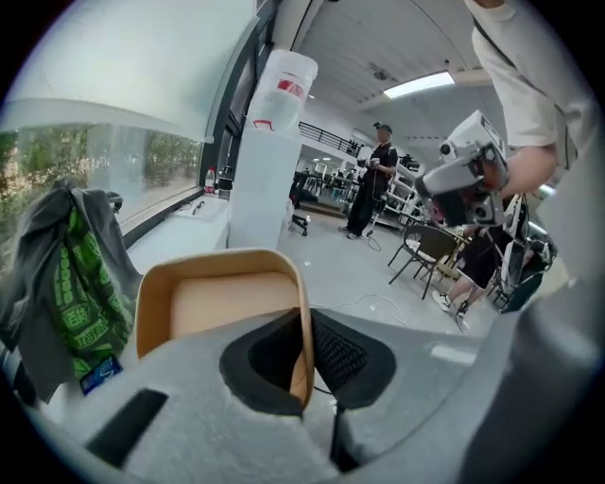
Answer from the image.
Operator: What's the depth to pixel [364, 316]? Answer in centimetres. Tell me briefly.
Robot: Approximately 85.7 cm.
Operator: Report the depth value at pixel [350, 243]. Answer in centimetres. Tell me briefly.
Robot: 208.5 cm, roughly.
Operator: What depth would a depth sensor at the camera report for pixel [234, 281]? Answer in centimetres. Tell me briefly.
Robot: Depth: 13.8 cm.
Operator: Work out how far pixel [337, 279] is from the camera's viewpoint. Answer in centimetres. Answer in a sentence.
Robot: That's 118.6 cm.
Operator: Which lies at a shorter distance from the camera: pixel [401, 227] or pixel [412, 231]? Tell me briefly.
Robot: Should be pixel [412, 231].
